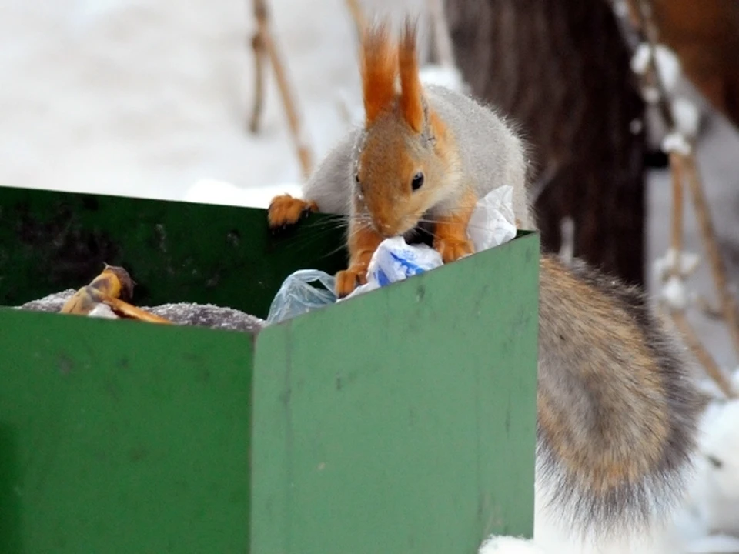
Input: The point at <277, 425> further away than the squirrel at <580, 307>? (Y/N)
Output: N.
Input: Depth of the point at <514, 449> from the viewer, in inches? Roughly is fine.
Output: Approx. 36 inches.
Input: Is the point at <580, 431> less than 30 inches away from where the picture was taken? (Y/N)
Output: N.
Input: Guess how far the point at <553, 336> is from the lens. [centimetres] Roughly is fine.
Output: Approx. 101 centimetres.
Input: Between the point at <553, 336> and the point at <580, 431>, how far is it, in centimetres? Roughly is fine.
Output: Approx. 5 centimetres.
